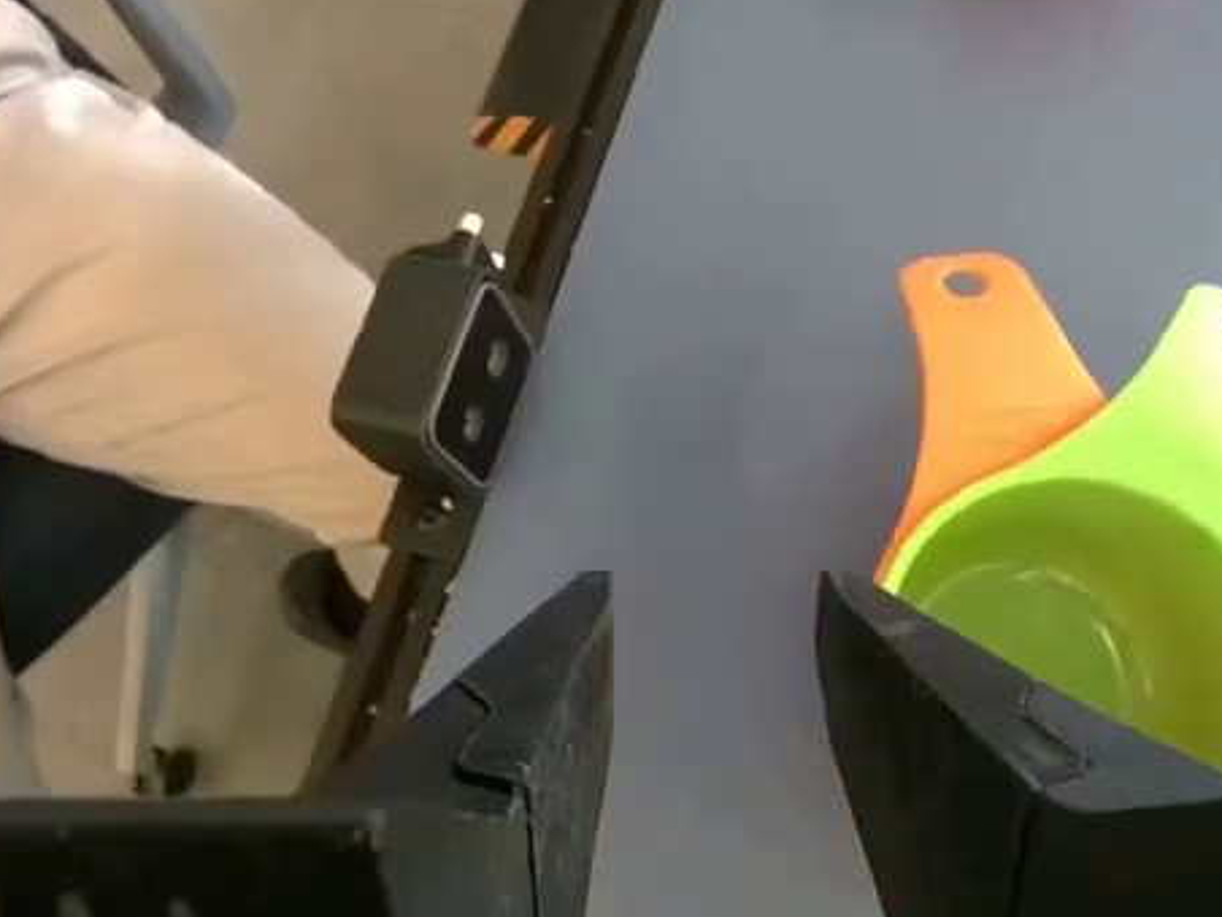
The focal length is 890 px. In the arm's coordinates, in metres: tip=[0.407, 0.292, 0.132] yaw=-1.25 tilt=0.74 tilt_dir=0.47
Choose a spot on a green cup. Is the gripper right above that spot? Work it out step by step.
Green cup: pixel (1115, 623)
Going straight down, the gripper lands at: (753, 726)
Error right in the image ≈ 0.076 m
Error up in the image ≈ 0.017 m
Image right, in the arm's axes = (cos(yaw), sin(yaw)) = (cos(-1.25), sin(-1.25)) = (0.315, -0.949)
Image up, in the arm's axes = (-sin(yaw), cos(yaw)) = (0.949, 0.315)
Move = error right * image right + error up * image up = 0.076 * (0.315, -0.949) + 0.017 * (0.949, 0.315) = (0.040, -0.067) m
New position = tip + move = (0.407, 0.292) + (0.040, -0.067) = (0.447, 0.225) m
Distance to move = sqrt(0.040^2 + (-0.067)^2) = 0.078 m
Lined up (within 0.02 m)? 0.078 >= 0.02, so no
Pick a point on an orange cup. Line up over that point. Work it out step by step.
Orange cup: pixel (977, 393)
Going straight down, the gripper lands at: (753, 726)
Error right in the image ≈ 0.050 m
Error up in the image ≈ 0.061 m
Image right, in the arm's axes = (cos(yaw), sin(yaw)) = (cos(-1.25), sin(-1.25)) = (0.315, -0.949)
Image up, in the arm's axes = (-sin(yaw), cos(yaw)) = (0.949, 0.315)
Move = error right * image right + error up * image up = 0.050 * (0.315, -0.949) + 0.061 * (0.949, 0.315) = (0.074, -0.028) m
New position = tip + move = (0.407, 0.292) + (0.074, -0.028) = (0.481, 0.264) m
Distance to move = sqrt(0.074^2 + (-0.028)^2) = 0.079 m
Lined up before the move (within 0.02 m)? 0.079 >= 0.02, so no
